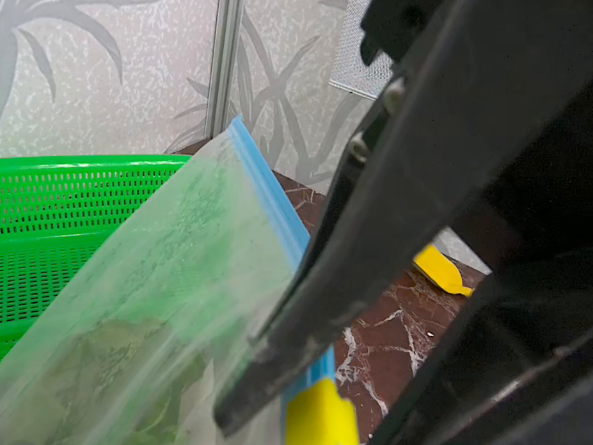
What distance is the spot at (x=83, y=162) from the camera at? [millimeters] 520 millimeters.
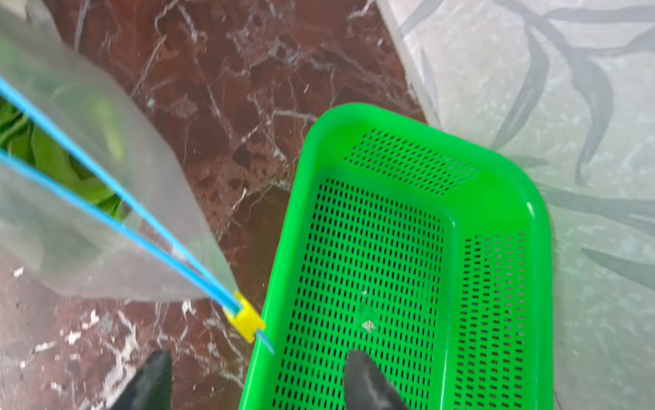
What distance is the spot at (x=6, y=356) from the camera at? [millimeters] 292 millimeters.
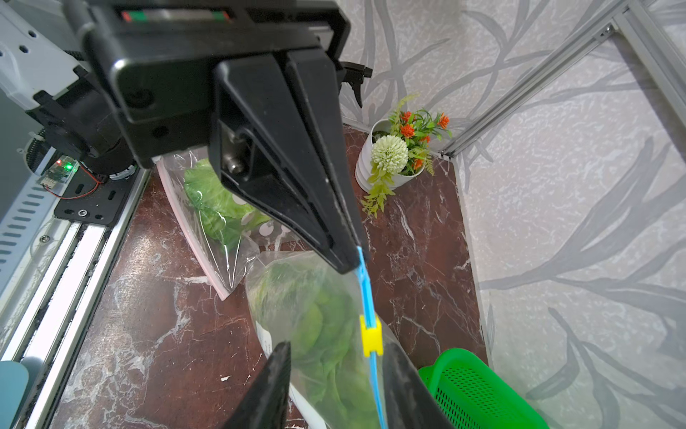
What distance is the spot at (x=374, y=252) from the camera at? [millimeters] 513 millimeters.
